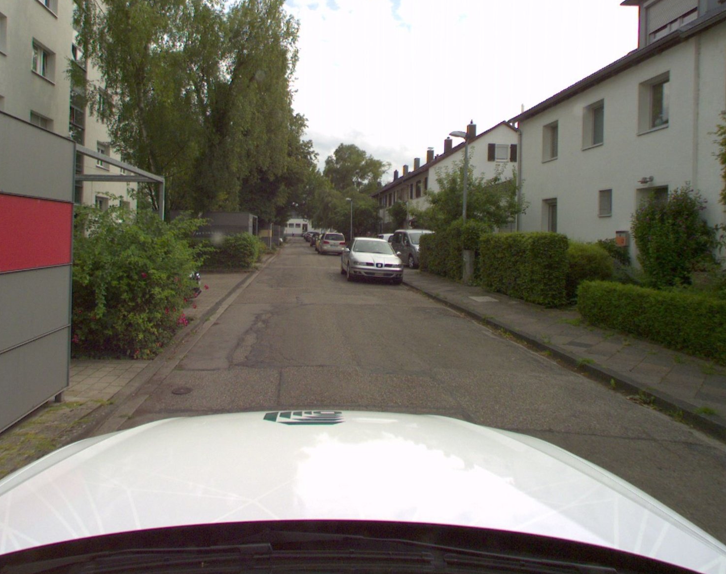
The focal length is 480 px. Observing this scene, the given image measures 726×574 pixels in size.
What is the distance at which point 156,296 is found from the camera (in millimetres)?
6192

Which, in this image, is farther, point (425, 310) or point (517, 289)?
point (517, 289)

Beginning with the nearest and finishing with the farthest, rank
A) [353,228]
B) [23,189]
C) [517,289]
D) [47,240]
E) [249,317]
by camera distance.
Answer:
[23,189], [47,240], [249,317], [517,289], [353,228]

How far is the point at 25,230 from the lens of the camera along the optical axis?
3.25 metres

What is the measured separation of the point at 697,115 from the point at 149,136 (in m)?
16.4

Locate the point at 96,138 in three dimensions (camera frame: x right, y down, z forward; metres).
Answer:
(-13.60, -7.37, 22.00)

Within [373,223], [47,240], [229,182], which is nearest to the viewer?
[47,240]

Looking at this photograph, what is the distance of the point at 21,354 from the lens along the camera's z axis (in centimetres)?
332

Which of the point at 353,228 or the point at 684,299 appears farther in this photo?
the point at 353,228

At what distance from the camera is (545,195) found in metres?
17.9

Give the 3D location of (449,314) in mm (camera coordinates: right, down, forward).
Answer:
(1617, 486, 9921)

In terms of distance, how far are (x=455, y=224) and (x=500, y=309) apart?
5.82 m

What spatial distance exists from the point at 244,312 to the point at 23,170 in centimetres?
614

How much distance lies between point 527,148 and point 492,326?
41.3ft

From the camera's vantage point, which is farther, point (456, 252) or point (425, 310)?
point (456, 252)

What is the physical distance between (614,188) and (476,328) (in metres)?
8.41

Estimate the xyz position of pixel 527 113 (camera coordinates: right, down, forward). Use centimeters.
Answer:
(602, -648, 1838)

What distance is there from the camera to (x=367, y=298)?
1141cm

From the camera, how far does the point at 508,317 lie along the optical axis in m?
9.33

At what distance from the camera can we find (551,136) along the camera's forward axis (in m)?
17.9

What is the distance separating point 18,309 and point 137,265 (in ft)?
8.34

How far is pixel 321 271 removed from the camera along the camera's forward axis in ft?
61.4

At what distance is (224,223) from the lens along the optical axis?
1919cm
